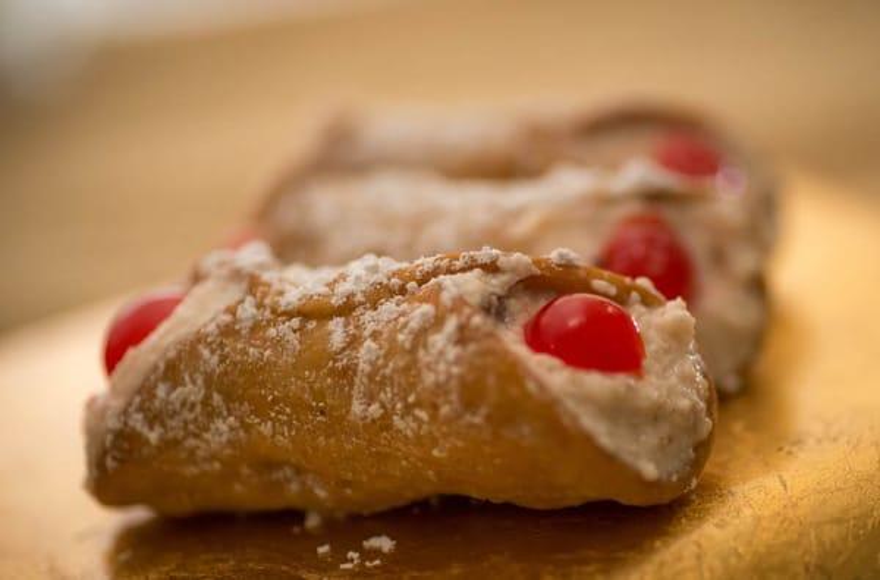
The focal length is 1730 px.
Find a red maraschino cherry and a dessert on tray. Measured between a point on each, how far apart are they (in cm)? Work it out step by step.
Red maraschino cherry: pixel (587, 334), depth ≈ 26.7 cm
Dessert on tray: pixel (398, 388), depth ≈ 27.6 cm
Offset in the image plane ≈ 3.1 cm
Depth offset = 27.6 − 26.7 = 0.9 cm
Total distance = √(offset in the image plane² + depth offset²) = √(3.1² + 0.9²) = 3.2 cm
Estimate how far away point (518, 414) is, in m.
0.266
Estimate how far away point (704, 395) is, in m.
0.278
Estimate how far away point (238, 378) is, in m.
0.292
